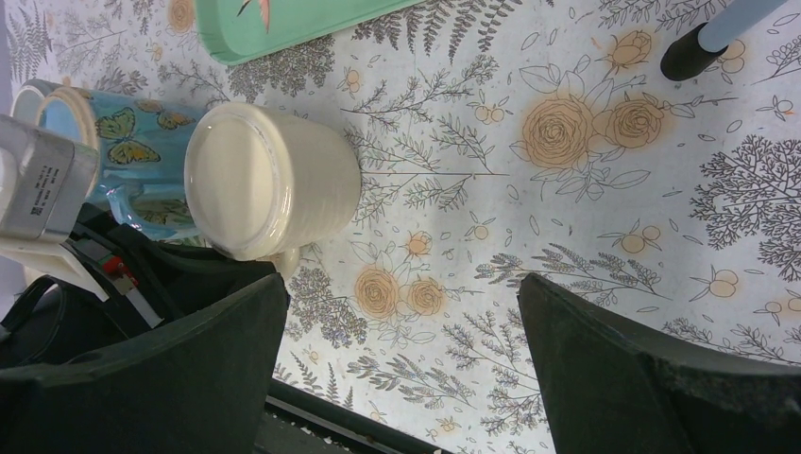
Query: From the spot where the gripper fingertips meet, where is the handle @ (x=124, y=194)? I want three numbers in m, along the camera axes x right, y down, z forward.
Result: (-0.211, -0.046, 0.156)
Query: hey, could you tell me where the mug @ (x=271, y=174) is compared to the gripper's fingertips? i'd like x, y, z in m, with the camera's axes being x right, y down, z forward.
Result: (-0.079, -0.052, 0.094)
